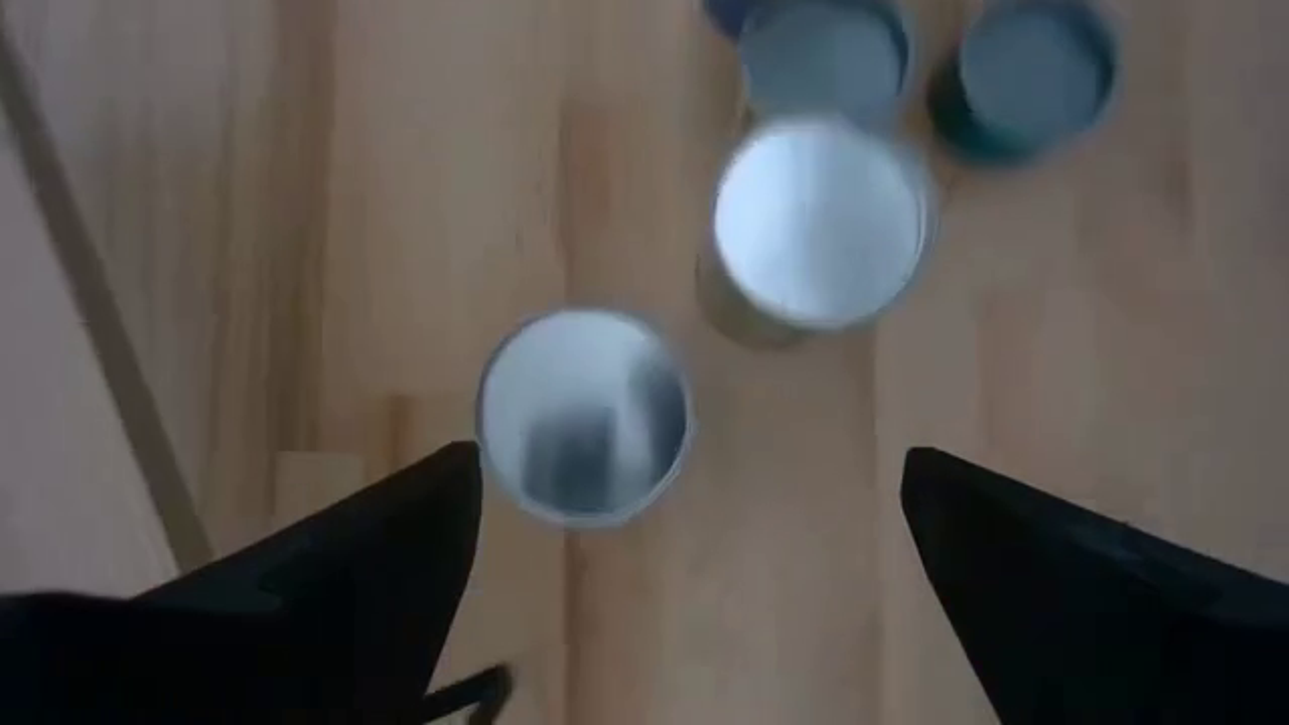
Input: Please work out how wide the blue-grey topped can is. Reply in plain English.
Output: 2.7 inches wide.
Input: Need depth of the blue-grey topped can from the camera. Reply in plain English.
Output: I'd estimate 7.9 inches.
